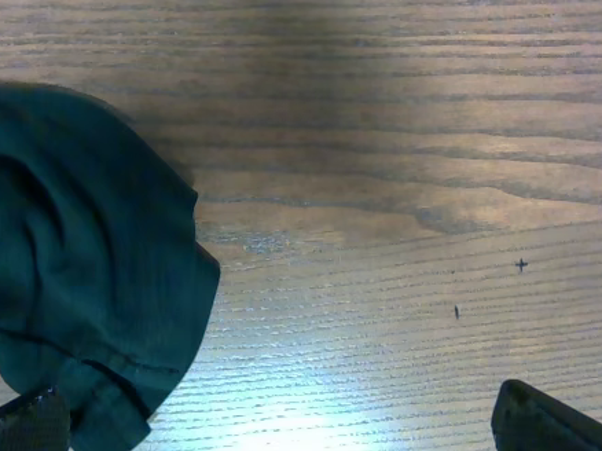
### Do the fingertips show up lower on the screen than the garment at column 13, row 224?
yes

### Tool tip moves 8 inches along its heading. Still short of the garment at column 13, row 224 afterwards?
no

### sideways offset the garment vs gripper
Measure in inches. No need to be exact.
4 inches left

